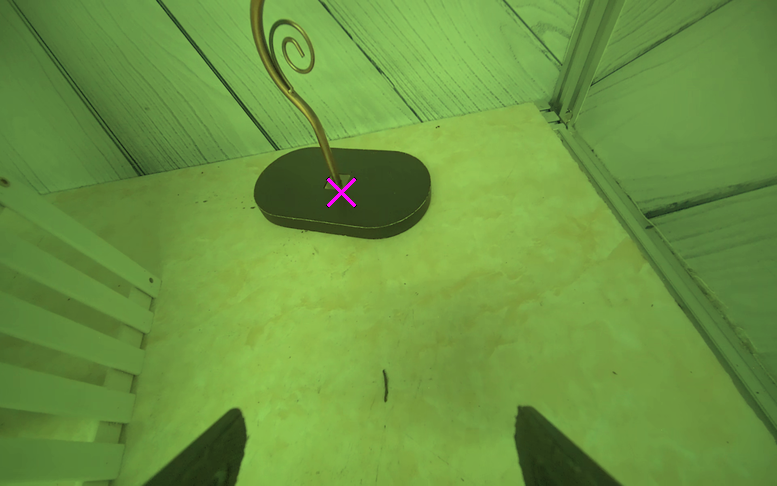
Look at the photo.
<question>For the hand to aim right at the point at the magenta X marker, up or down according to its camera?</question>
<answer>up</answer>
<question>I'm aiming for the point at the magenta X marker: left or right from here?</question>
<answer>left</answer>
